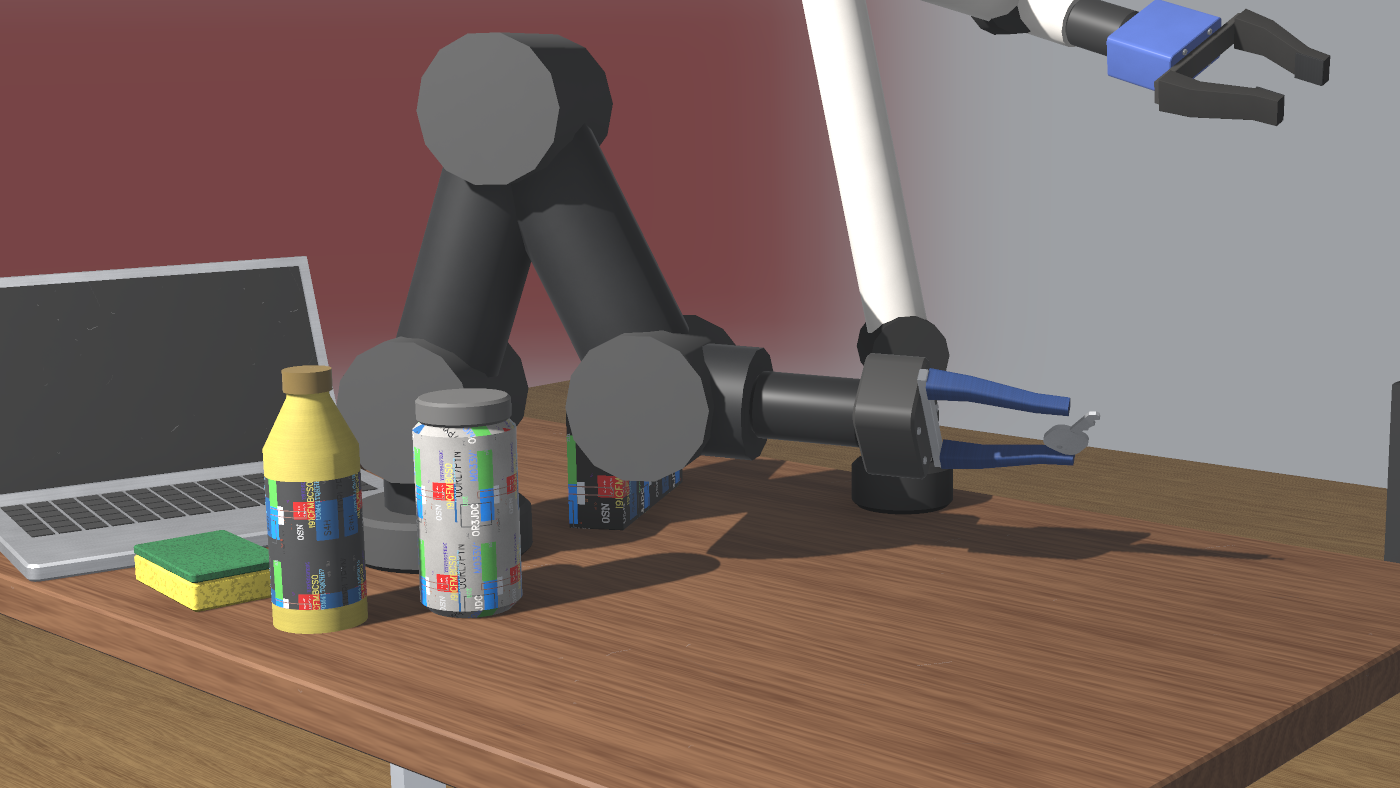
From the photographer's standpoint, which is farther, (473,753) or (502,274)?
(502,274)

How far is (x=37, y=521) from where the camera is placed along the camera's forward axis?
1381 millimetres

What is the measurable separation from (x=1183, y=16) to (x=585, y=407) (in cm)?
60.6

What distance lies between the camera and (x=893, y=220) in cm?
138.1

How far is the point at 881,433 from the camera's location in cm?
119.1

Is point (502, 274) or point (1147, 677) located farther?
point (502, 274)

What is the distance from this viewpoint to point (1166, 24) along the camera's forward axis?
147.5cm

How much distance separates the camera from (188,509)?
141.3cm

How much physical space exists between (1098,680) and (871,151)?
0.492 meters

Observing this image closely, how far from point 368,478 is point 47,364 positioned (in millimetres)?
268

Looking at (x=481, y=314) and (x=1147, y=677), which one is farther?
(x=481, y=314)

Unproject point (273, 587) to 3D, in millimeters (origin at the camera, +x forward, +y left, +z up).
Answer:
(1142, 262, -119)

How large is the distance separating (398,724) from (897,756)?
0.267 m

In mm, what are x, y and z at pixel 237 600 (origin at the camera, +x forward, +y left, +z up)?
(1198, 298, -133)

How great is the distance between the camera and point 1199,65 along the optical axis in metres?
1.463

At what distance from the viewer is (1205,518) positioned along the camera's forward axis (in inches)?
203.40

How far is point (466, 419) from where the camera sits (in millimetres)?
1136

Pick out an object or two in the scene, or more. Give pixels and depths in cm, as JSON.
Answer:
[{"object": "sponge", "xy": [205, 569], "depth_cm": 119.0}, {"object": "key", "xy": [1071, 435], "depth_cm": 118.6}]
